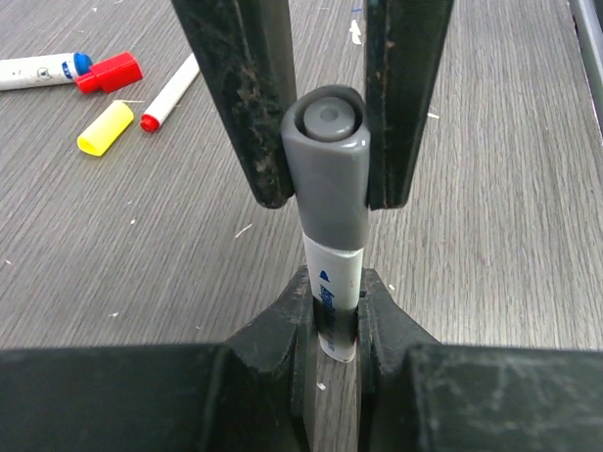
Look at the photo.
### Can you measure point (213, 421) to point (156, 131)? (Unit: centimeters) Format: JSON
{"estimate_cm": 21.7}

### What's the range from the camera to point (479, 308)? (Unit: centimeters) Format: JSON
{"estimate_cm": 16.6}

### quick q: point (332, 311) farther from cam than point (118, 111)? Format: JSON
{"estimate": false}

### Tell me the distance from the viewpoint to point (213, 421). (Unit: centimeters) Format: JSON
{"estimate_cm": 3.6}

